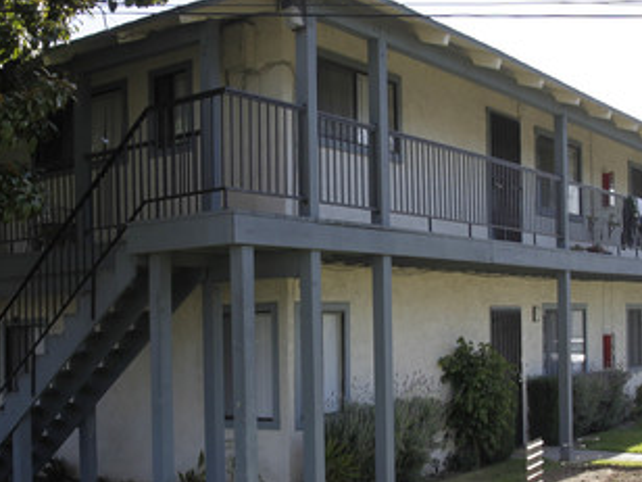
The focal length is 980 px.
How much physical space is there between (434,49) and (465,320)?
183 inches

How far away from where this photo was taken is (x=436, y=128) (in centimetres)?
1450

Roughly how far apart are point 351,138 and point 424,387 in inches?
150

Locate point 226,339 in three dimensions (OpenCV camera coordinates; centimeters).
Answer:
(-114, 117, 1167)

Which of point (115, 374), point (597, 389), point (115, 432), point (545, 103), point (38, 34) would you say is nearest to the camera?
point (38, 34)

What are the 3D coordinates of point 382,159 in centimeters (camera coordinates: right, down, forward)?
(66, -89, 1083)

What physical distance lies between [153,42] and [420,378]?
6.00 meters

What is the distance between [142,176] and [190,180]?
63cm

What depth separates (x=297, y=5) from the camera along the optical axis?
9544 mm

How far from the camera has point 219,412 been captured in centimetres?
1045

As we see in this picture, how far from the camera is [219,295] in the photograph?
10.8 metres

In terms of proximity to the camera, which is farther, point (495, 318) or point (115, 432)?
point (495, 318)

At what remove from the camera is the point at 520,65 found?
13.2 metres

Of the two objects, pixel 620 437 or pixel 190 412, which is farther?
pixel 620 437

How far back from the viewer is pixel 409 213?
1165cm

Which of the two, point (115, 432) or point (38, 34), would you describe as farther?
point (115, 432)

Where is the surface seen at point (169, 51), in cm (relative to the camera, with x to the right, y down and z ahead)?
(-172, -215, 1099)

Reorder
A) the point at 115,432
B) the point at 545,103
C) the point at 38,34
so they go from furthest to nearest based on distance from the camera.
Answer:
the point at 545,103 > the point at 115,432 > the point at 38,34

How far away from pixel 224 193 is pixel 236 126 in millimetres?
1738

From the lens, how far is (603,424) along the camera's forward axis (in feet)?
61.0

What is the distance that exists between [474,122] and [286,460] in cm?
687

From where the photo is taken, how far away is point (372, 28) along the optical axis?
10617 mm

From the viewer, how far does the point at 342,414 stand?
1176cm
